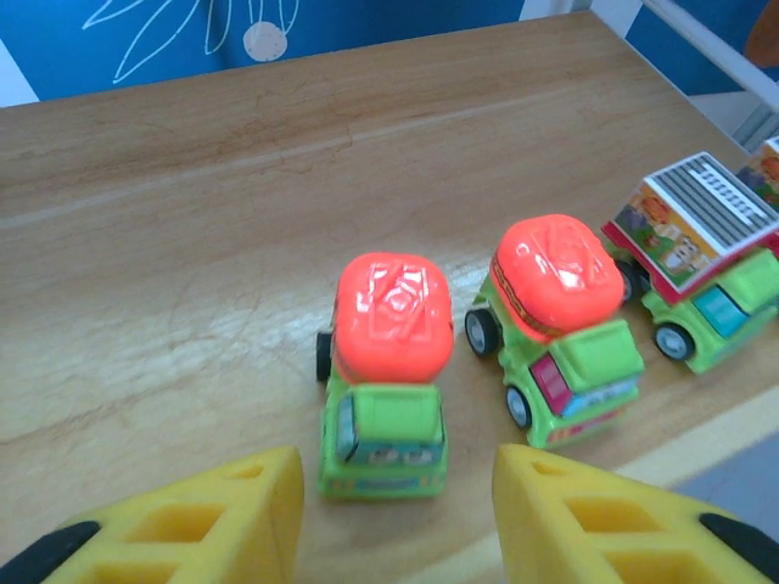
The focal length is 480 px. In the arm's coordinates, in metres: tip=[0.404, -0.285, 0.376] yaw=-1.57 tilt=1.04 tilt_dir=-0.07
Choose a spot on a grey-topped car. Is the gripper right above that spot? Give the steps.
Grey-topped car: pixel (700, 243)
Spot straight below the gripper: (395, 475)
Error right in the image ~ 0.075 m
Error up in the image ~ 0.053 m
Image right, in the arm's axes = (cos(yaw), sin(yaw)) = (cos(-1.57), sin(-1.57)) = (0.001, -1.000)
Image up, in the arm's axes = (-sin(yaw), cos(yaw)) = (1.000, 0.001)
Move = error right * image right + error up * image up = 0.075 * (0.001, -1.000) + 0.053 * (1.000, 0.001) = (0.053, -0.075) m
Goal = tip + move = (0.404, -0.285) + (0.053, -0.075) = (0.457, -0.360) m
Length of the move = sqrt(0.053**2 + (-0.075)**2) = 0.092 m
Lined up (within 0.02 m)? 0.092 >= 0.02, so no
